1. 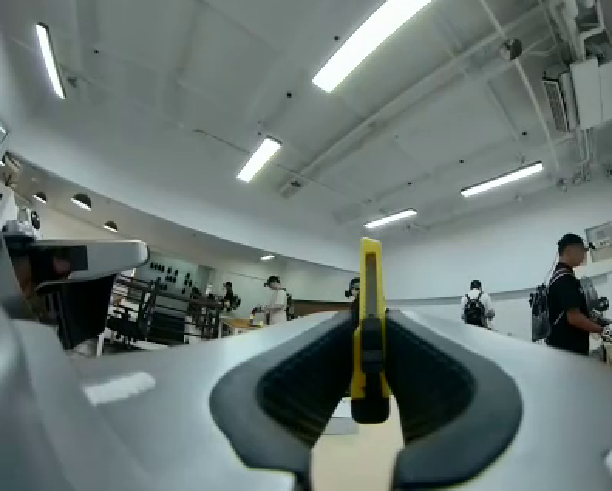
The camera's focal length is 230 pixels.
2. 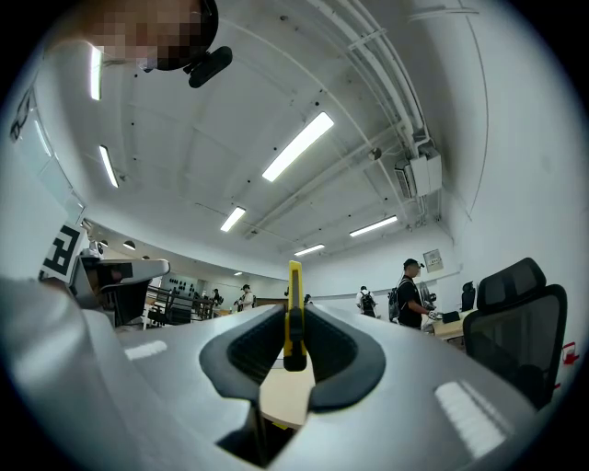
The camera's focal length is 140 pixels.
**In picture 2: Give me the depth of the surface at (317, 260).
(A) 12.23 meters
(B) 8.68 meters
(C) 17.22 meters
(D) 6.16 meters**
D

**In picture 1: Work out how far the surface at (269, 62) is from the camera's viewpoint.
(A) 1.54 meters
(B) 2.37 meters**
B

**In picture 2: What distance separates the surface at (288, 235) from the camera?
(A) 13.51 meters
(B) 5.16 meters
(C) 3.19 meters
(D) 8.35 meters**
B

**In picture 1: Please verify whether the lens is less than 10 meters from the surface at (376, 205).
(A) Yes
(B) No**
A

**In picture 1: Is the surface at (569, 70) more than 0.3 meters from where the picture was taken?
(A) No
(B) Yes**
B

